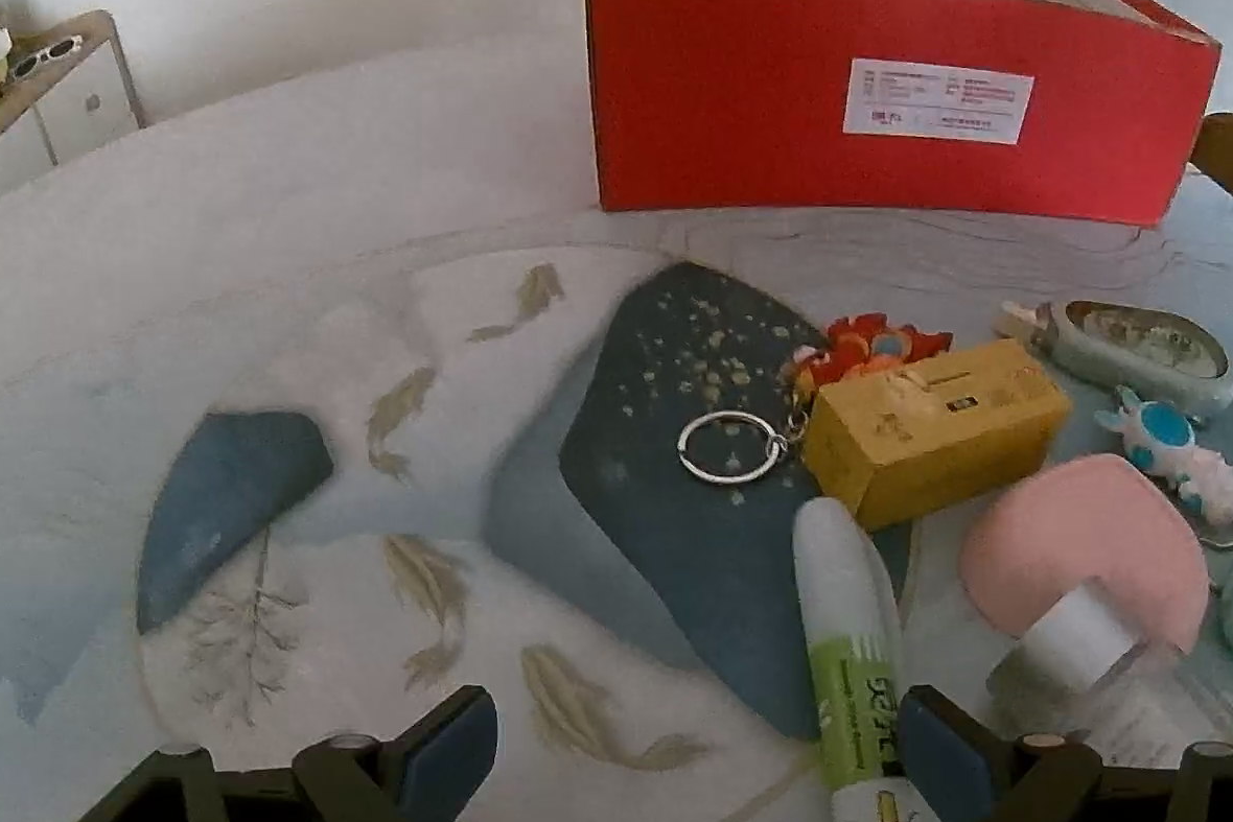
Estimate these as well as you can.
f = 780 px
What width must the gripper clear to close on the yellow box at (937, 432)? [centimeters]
It's about 4.2 centimeters across.

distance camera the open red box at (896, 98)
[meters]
Close to 0.278 meters.

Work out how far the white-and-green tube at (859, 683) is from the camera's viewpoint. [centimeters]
Maybe 16.7 centimeters.

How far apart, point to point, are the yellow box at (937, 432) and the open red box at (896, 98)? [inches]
Roughly 6.6 inches in a straight line.

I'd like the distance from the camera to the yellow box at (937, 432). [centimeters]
It's about 19.6 centimeters away.

